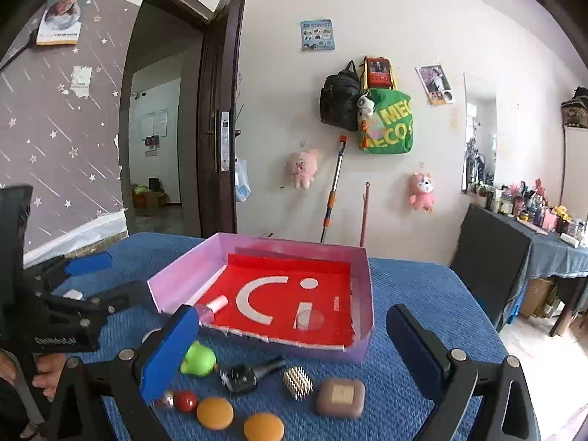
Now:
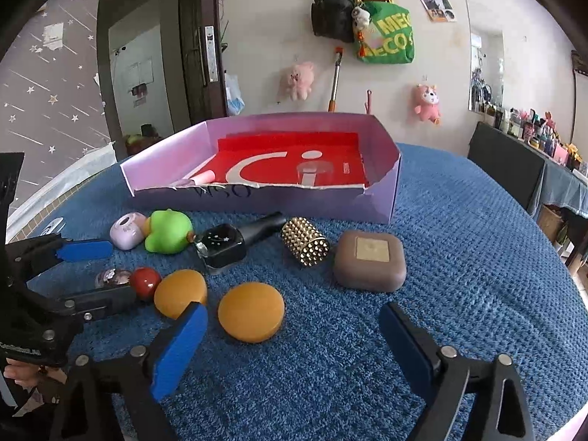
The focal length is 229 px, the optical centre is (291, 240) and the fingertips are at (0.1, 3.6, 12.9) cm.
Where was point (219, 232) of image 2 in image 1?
[238, 370]
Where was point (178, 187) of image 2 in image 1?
[203, 324]
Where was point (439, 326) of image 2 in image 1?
[380, 440]
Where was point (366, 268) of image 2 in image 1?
[336, 407]
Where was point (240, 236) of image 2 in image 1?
[254, 375]
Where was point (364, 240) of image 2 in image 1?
[338, 386]
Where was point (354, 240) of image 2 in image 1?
[331, 387]
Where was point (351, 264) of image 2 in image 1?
[327, 404]
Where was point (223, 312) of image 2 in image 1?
[247, 430]
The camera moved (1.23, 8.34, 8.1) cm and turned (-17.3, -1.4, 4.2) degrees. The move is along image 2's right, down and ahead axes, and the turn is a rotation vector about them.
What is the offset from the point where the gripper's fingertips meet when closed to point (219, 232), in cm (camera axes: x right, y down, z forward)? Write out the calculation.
In image 1: (238, 370)
Lens distortion: too large to triangulate
Depth by eye ≈ 17.0 cm
Right of the camera ≈ -5.6 cm
Down from the camera ≈ -0.6 cm
Offset = (right, down, depth) - fingertips = (-5.6, -0.6, 17.0) - (0.1, 3.6, 12.9) = (-5.7, -4.2, 4.1) cm
Between the fingers? no
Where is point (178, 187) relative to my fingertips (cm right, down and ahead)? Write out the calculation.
In image 1: (203, 324)
Lens distortion: too large to triangulate
Depth by eye ≈ 20.3 cm
Right of the camera ≈ -11.2 cm
Down from the camera ≈ -5.3 cm
Offset = (right, down, depth) - fingertips = (-11.2, -5.3, 20.3) - (0.1, 3.6, 12.9) = (-11.3, -8.9, 7.4) cm
Between the fingers? no
